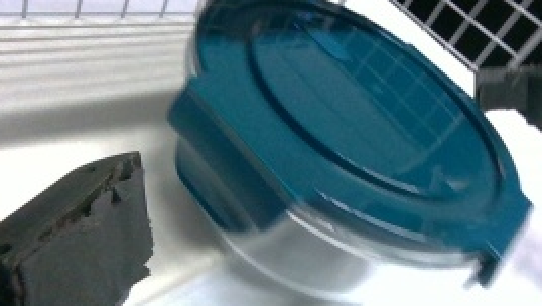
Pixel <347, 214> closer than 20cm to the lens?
yes
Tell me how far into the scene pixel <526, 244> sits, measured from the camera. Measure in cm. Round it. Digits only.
30
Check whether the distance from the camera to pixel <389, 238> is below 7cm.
no
